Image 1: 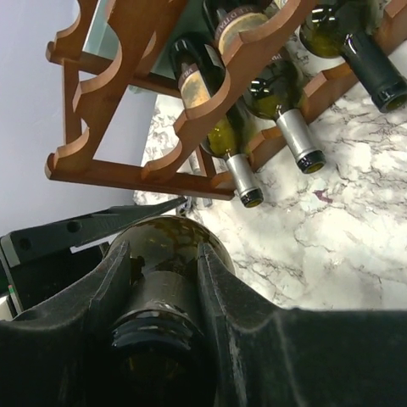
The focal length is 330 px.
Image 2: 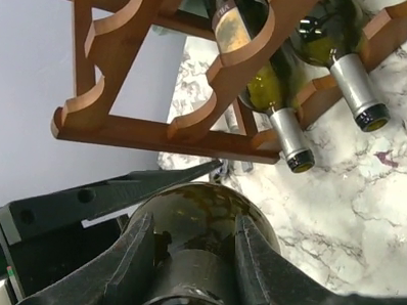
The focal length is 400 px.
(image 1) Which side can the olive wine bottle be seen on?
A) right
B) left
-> A
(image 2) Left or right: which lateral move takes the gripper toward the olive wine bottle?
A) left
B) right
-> B
